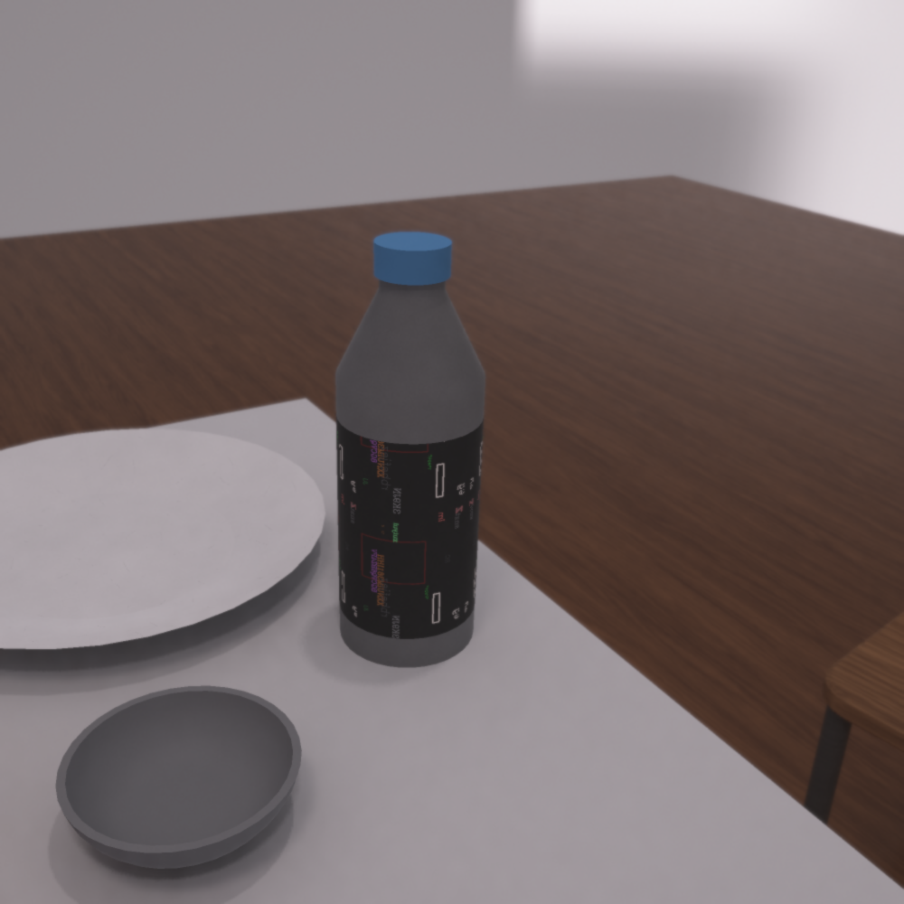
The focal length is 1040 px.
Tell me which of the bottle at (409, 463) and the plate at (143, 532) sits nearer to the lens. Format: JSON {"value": "bottle"}
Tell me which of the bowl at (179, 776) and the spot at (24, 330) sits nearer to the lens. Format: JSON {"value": "bowl at (179, 776)"}
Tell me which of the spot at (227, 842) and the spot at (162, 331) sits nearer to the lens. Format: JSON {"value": "spot at (227, 842)"}
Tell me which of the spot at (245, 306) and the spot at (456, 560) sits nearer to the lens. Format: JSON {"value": "spot at (456, 560)"}
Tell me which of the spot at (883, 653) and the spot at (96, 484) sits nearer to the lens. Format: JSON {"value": "spot at (96, 484)"}
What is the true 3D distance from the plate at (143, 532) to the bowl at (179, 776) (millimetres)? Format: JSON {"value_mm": 184}
